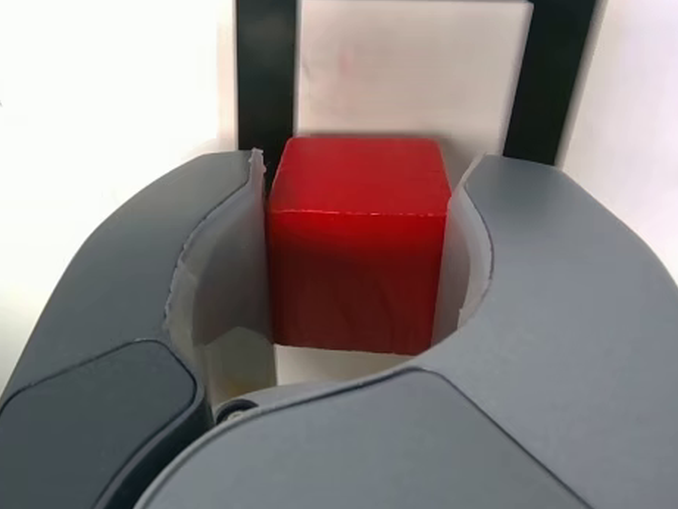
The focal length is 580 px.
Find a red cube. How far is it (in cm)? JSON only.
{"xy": [333, 271], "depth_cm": 12.9}
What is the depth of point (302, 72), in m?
0.166
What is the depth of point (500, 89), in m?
0.162
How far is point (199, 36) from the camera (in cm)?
16.5
